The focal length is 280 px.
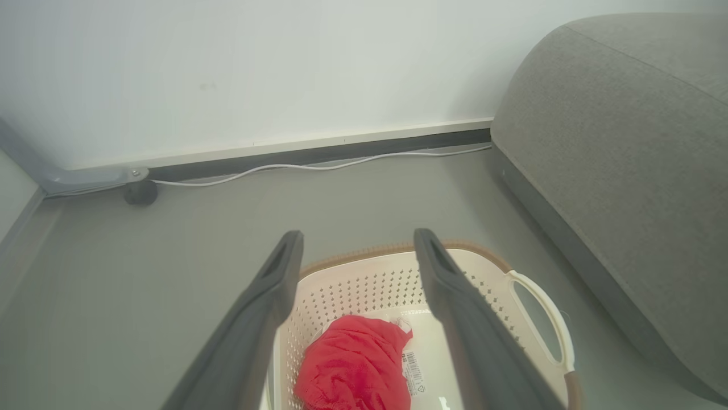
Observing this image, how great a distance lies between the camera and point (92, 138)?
554 mm

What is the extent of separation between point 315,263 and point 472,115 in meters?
0.614

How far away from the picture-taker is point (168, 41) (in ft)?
1.513

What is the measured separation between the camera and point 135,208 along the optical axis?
0.611 metres

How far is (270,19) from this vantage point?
1.552ft

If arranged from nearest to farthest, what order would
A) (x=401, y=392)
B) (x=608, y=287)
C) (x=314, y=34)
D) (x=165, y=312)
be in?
(x=401, y=392) < (x=608, y=287) < (x=165, y=312) < (x=314, y=34)

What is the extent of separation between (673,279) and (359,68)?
598 millimetres

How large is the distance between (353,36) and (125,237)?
0.618 metres

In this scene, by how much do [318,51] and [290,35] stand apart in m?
0.057

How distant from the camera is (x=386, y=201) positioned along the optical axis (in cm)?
63.7

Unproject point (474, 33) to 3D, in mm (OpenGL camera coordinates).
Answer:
(224, 379, -566)

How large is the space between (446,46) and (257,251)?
572 mm

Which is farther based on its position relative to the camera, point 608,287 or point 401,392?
point 608,287

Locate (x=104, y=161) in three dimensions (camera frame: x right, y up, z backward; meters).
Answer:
(-0.591, 0.124, -0.599)

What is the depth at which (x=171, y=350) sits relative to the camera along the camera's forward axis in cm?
42.1

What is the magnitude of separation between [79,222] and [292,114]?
0.534m

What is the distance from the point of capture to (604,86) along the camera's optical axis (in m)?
0.361

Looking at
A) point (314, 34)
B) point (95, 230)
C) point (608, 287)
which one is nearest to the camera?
point (608, 287)

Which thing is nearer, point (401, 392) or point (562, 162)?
point (401, 392)

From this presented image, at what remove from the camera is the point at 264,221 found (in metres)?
0.591

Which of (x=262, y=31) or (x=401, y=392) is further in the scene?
(x=262, y=31)

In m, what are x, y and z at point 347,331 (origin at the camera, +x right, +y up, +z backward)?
(-0.027, -0.167, -0.400)

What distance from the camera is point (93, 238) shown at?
0.558 m
